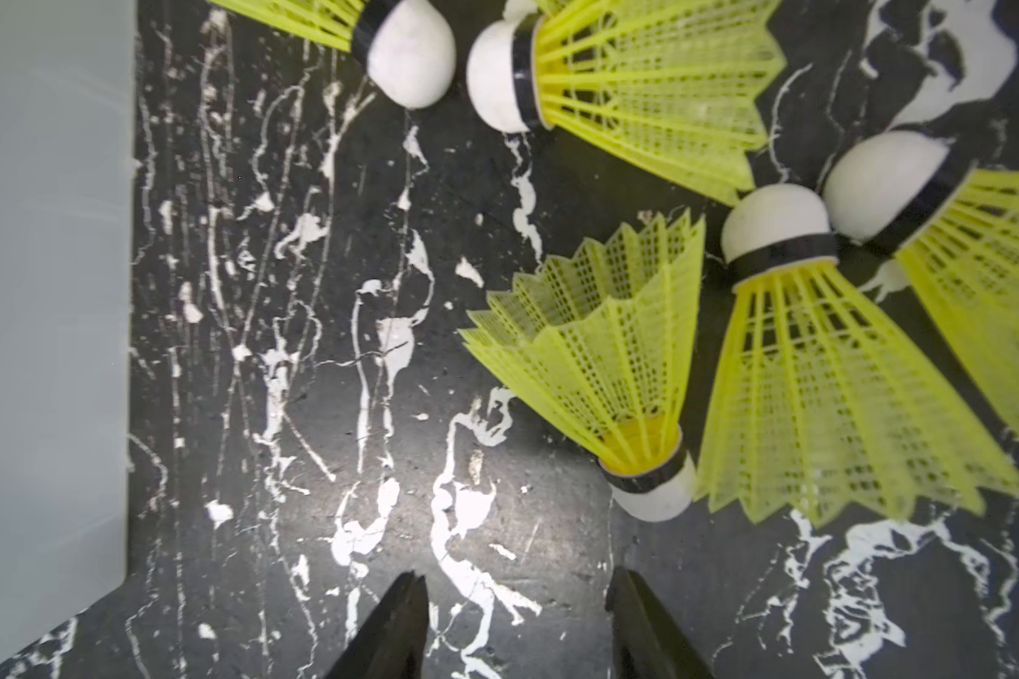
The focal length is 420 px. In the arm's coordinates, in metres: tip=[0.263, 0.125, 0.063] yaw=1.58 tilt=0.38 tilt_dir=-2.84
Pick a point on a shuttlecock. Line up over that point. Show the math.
Shuttlecock: at (1013, 249)
Where the gripper would land: (540, 489)
Offset right in the image ≈ 0.112 m
Offset up in the image ≈ 0.075 m
Image right, in the arm's axes = (cos(yaw), sin(yaw)) = (cos(1.58), sin(1.58)) = (-0.009, 1.000)
Image up, in the arm's axes = (-sin(yaw), cos(yaw)) = (-1.000, -0.009)
Move = offset right × image right + offset up × image up = 0.112 × (-0.009, 1.000) + 0.075 × (-1.000, -0.009) = (-0.076, 0.111) m
Goal = tip + move = (0.263, 0.125) + (-0.076, 0.111) = (0.187, 0.236) m
Distance to move = √((-0.076)² + 0.111²) = 0.135 m
Lined up before moving (within 0.02 m)? 0.135 ≥ 0.02, so no
